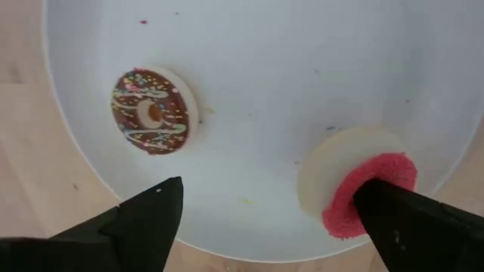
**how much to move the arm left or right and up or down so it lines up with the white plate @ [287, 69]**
right by 0.4 in / up by 1.8 in

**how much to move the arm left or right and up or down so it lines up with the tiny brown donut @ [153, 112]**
left by 2.3 in / up by 1.0 in

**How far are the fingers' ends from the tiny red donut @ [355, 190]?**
about 1.4 in

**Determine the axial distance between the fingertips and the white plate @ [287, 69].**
about 1.0 in

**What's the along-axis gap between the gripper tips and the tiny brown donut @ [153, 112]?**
about 1.1 in

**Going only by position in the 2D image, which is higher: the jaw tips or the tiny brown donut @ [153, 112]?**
the tiny brown donut @ [153, 112]

